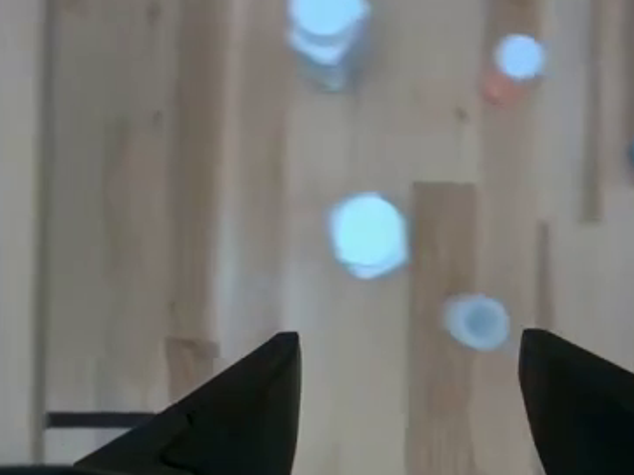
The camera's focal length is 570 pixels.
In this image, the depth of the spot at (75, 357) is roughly 412 millimeters.
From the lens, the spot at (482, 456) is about 383 millimeters away.
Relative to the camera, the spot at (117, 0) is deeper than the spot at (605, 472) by 356 millimeters.
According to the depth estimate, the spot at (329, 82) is 392 millimeters from the camera.
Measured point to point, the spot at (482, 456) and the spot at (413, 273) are 138 millimeters apart.
